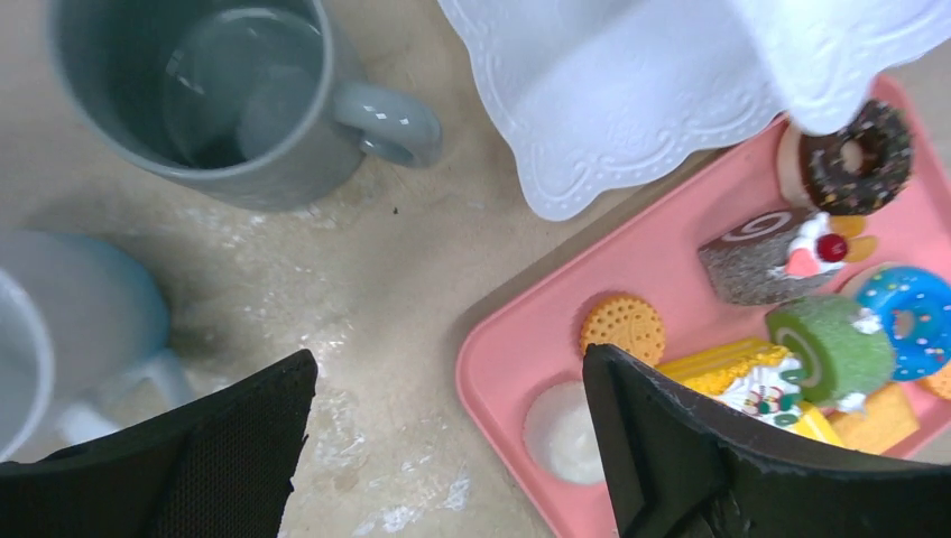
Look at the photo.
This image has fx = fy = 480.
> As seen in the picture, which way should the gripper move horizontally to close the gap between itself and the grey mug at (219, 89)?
left
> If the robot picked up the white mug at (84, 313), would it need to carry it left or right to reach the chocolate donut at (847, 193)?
right
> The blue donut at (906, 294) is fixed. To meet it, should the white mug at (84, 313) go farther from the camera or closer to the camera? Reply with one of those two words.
farther
